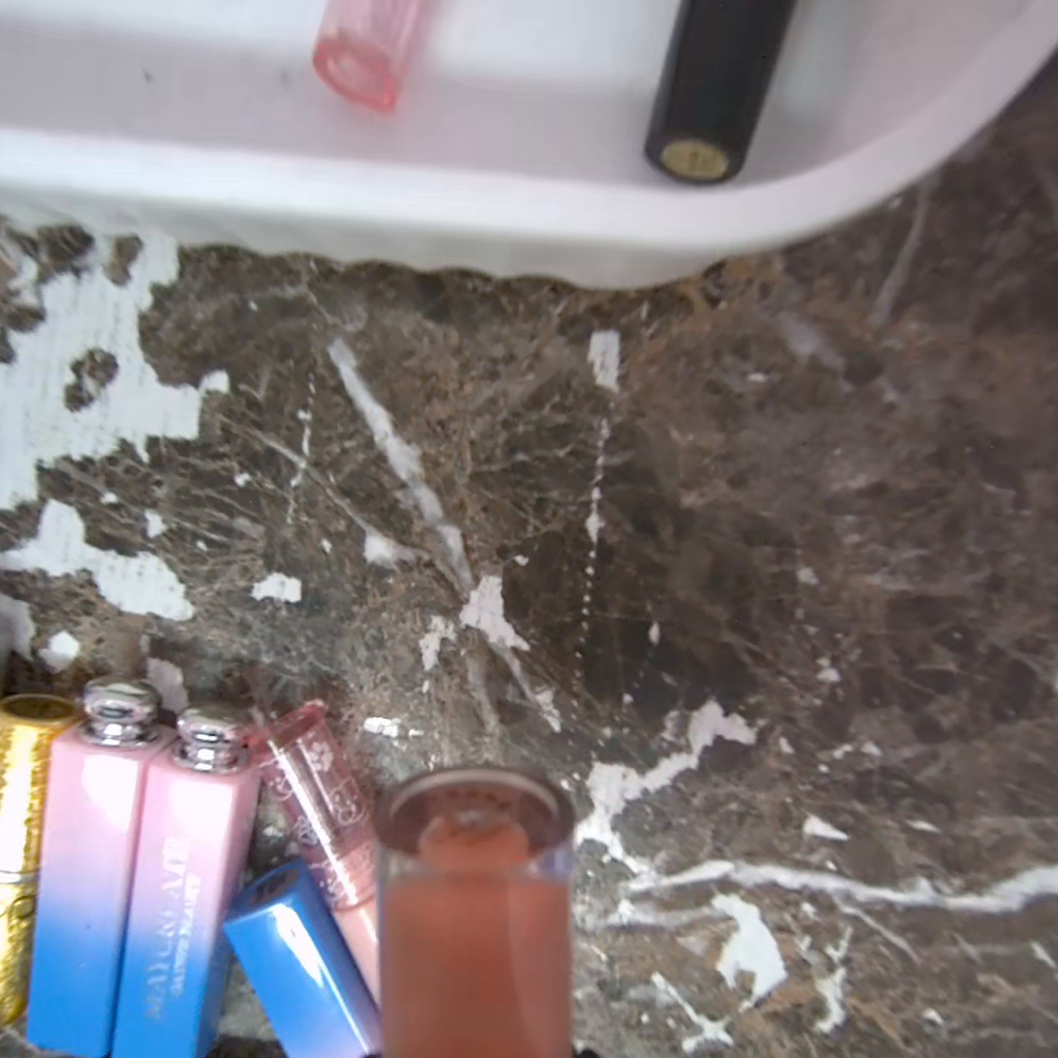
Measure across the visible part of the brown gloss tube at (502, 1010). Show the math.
Actual size ≈ 2.0 cm
Edges: (383, 1010), (570, 1010)
Size in pixels = 570 − 383 = 187 px
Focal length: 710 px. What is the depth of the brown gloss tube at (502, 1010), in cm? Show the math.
Depth = focal length × actual size ÷ size in pixels = 710 × 2.0 ÷ 187 = 7.6 cm
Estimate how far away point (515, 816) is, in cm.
8.0
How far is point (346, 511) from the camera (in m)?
0.16
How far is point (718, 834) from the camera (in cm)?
16.6
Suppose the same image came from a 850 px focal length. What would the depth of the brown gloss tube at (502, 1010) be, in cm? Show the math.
Depth = focal length × actual size ÷ size in pixels = 850 × 2.0 ÷ 187 = 9.1 cm
